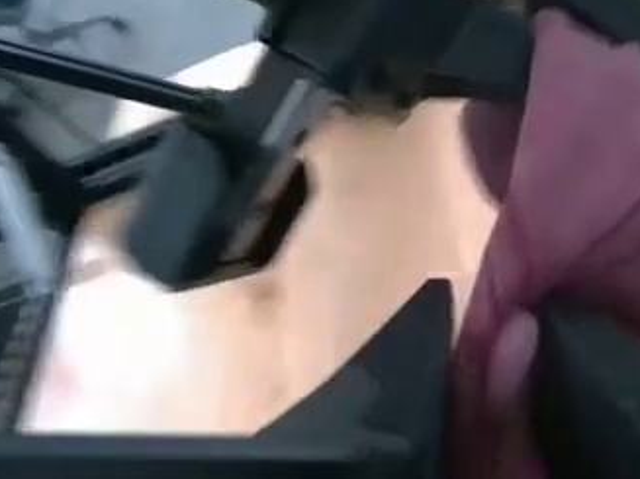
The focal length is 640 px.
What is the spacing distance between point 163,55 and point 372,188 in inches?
99.40

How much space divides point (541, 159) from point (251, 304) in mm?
438

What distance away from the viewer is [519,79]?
0.13m

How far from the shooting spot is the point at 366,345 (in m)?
0.08

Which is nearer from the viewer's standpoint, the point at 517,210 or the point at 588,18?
the point at 517,210

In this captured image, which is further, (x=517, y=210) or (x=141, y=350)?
(x=141, y=350)

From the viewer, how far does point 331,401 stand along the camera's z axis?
0.07 m

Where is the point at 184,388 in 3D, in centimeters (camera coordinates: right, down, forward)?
(-9.7, 11.0, 49.8)

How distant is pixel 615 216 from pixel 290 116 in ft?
0.27

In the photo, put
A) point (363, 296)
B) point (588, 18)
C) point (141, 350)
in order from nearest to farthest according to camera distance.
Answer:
point (588, 18)
point (363, 296)
point (141, 350)

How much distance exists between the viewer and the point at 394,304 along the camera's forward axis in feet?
1.48

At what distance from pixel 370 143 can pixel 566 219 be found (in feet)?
1.60

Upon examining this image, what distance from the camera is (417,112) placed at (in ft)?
1.87

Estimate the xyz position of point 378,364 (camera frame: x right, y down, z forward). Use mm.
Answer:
(7, 14, 74)

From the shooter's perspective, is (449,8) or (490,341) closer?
(490,341)

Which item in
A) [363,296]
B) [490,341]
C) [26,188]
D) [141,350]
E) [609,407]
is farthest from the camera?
[26,188]

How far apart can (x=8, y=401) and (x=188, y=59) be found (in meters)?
2.30

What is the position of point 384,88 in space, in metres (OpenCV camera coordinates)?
(0.015, -0.035, 0.144)

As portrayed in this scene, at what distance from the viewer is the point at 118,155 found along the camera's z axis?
0.73m

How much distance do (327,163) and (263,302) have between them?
0.15 meters

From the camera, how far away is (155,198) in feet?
0.47

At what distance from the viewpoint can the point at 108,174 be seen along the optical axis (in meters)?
0.72

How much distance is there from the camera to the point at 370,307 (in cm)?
45.9
